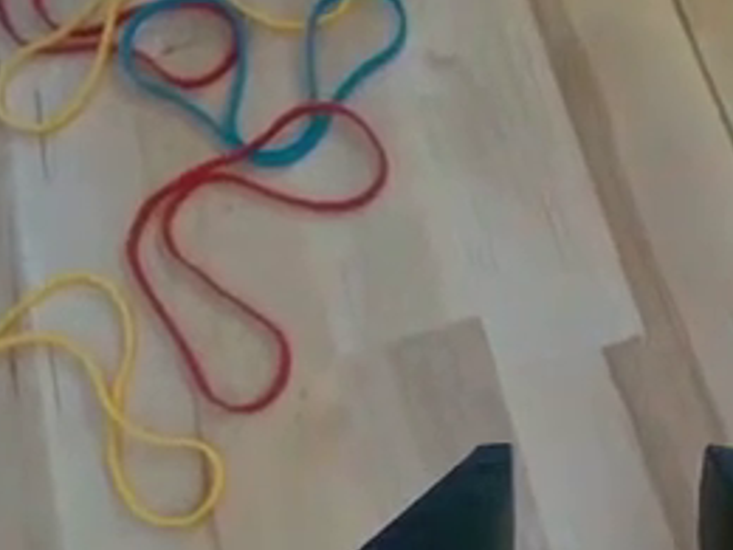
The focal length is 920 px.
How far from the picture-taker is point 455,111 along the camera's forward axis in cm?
29.3

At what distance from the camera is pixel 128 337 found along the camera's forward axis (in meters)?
0.294

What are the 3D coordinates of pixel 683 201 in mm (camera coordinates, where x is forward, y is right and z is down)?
(262, 94, -22)

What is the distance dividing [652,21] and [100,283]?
19.1cm

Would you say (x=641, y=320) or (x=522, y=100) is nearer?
(x=641, y=320)

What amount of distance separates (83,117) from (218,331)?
93 millimetres

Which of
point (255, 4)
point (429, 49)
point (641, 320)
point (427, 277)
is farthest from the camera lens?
point (255, 4)

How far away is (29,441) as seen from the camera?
0.954 ft

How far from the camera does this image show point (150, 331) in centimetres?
29.3

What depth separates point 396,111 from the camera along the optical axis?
29.8 cm

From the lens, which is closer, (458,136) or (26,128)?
(458,136)

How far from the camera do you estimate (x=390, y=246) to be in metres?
0.282

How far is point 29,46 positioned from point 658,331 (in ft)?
0.761

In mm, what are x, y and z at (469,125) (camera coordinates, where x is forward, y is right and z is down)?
(290, 33, -47)

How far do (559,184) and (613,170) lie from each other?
0.017 m

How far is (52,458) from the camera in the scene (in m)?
0.287

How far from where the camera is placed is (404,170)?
0.952ft

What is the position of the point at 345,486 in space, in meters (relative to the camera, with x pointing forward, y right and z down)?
(0.260, -0.005, 0.059)

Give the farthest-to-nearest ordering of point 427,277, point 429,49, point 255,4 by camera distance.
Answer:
1. point 255,4
2. point 429,49
3. point 427,277

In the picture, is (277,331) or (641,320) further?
(277,331)

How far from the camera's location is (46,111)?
1.089 feet

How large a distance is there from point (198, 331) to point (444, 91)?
0.106m

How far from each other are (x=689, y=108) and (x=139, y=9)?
0.187 meters
